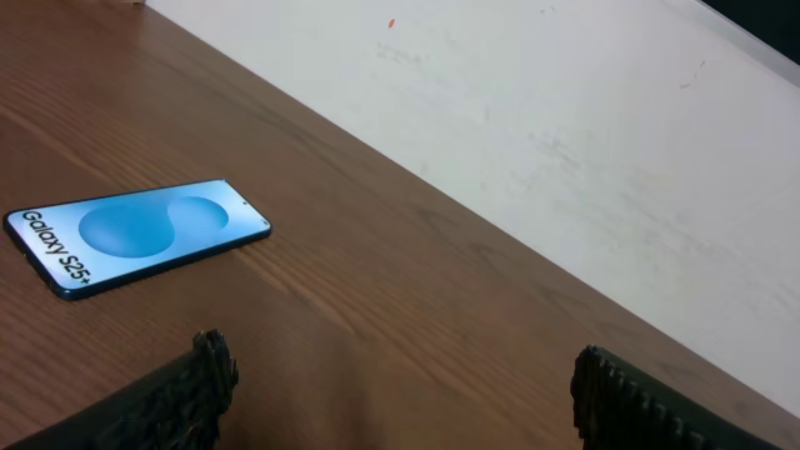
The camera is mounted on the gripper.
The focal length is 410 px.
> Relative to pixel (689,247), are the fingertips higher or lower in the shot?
lower
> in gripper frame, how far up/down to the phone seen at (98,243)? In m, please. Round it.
down by 0.05 meters
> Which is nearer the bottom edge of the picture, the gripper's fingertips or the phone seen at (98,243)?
the gripper's fingertips
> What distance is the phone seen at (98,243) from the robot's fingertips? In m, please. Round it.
around 0.26 meters
